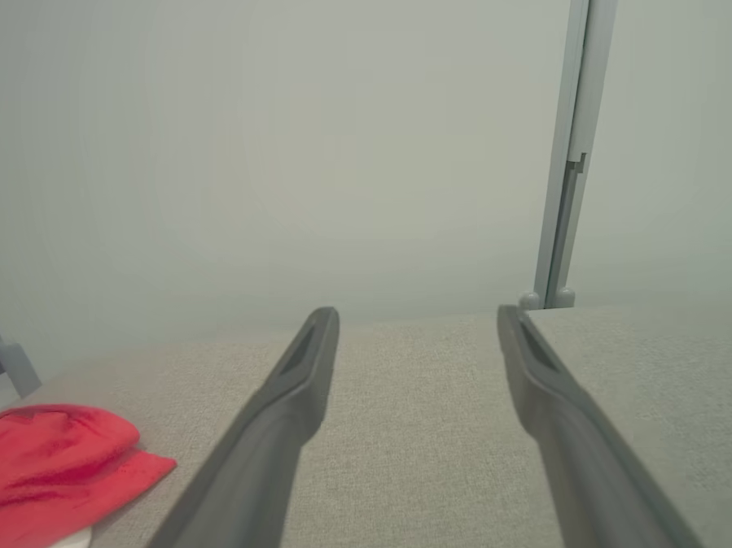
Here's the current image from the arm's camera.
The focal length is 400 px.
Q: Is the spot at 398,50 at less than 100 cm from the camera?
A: yes
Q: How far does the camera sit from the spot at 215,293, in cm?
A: 73.3 cm
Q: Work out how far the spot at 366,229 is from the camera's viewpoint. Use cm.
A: 69.1 cm
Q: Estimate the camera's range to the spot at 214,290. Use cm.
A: 73.1 cm
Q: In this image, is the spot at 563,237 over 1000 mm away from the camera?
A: no
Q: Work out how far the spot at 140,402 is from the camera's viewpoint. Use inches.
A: 14.7 in
